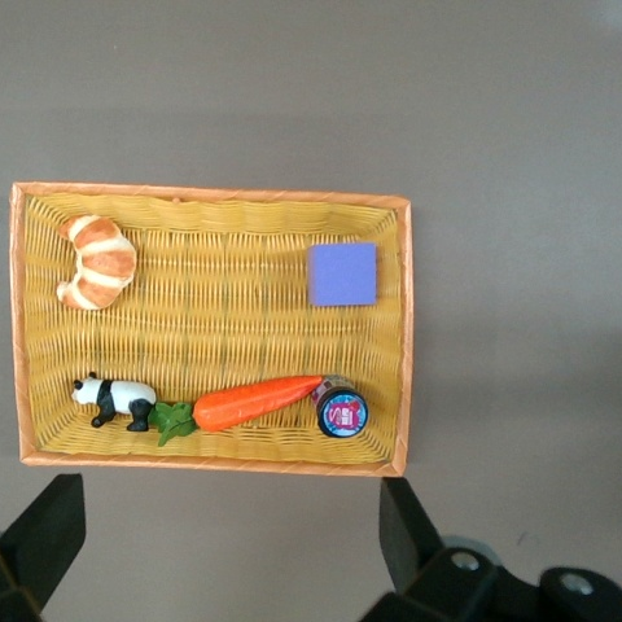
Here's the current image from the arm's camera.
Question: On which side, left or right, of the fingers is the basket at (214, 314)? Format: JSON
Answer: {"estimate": "left"}

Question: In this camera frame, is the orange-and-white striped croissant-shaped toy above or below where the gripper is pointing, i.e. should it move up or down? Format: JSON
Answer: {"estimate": "up"}

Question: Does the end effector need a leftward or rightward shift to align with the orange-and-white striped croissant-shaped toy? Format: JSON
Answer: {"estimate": "left"}

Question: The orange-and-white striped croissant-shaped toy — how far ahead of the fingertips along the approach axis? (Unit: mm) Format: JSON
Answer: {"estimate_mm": 346}

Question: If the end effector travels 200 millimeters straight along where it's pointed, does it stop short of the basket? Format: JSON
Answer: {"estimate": true}

